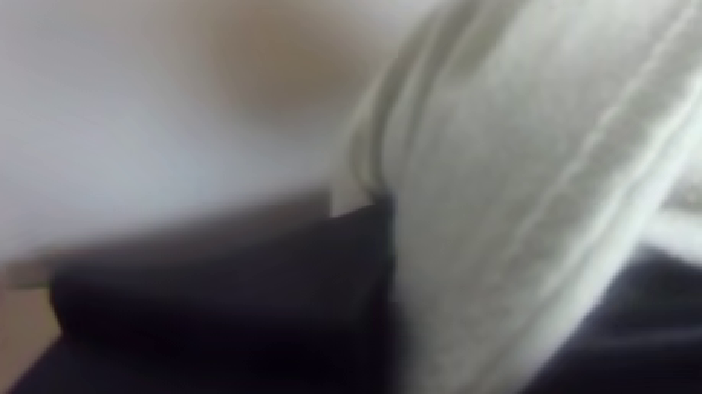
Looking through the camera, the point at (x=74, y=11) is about 0.434 metres away.
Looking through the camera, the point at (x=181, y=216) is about 0.728 metres away.
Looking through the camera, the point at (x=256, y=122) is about 0.550 metres away.
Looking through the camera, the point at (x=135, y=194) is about 0.693 metres away.
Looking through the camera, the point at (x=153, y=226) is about 0.760 metres away.
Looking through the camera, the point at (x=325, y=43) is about 0.454 metres away.
